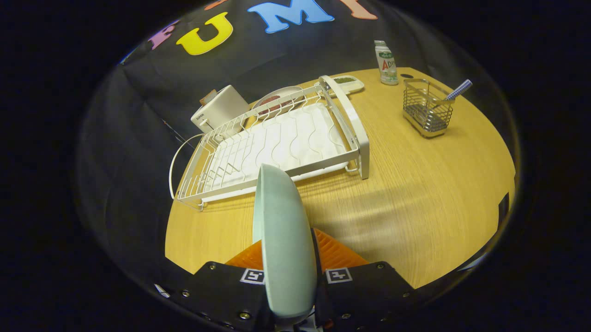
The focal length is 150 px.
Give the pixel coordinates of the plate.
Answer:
(281, 240)

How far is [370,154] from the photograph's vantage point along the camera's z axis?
248 millimetres

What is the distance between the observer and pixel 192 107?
64.3cm

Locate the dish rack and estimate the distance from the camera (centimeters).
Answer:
(277, 142), 35.0 centimeters

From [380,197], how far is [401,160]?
0.087 m

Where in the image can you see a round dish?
(292, 89)

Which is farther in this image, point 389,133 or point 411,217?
point 389,133

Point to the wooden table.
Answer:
(415, 193)

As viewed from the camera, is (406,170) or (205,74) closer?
(406,170)

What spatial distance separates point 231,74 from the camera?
0.547 m

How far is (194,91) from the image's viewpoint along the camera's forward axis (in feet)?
1.843

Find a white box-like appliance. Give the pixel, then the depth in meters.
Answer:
[220,110], 0.387 meters

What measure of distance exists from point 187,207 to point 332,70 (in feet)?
2.972

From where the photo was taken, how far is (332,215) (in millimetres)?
208

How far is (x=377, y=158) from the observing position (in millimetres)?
237

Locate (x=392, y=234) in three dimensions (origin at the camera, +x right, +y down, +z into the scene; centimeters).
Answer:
(12.1, 9.3, 15.4)

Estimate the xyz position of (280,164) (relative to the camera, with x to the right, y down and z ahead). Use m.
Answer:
(-0.040, -0.018, 0.306)

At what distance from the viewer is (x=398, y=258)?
0.127 m

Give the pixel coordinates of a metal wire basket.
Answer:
(425, 109)

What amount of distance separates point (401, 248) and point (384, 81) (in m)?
0.539

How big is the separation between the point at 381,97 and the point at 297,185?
0.374 meters

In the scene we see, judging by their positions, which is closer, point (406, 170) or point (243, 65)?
point (406, 170)

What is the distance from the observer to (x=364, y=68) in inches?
20.66
